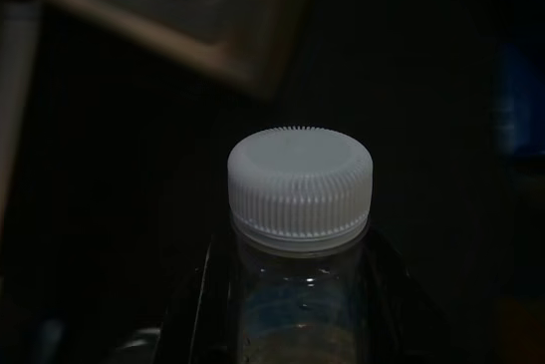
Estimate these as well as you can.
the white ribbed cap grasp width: 2.7cm.
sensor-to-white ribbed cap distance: 6.8cm.
